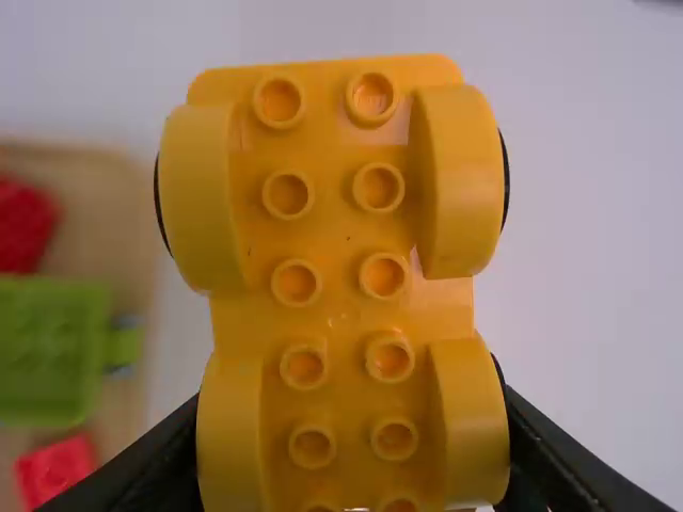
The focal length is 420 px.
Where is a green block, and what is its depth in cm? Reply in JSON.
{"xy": [48, 347], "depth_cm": 19.5}
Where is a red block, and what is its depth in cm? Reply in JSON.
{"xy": [54, 469], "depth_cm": 20.9}
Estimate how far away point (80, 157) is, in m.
0.236
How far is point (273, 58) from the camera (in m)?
0.265
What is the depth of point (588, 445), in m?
0.282
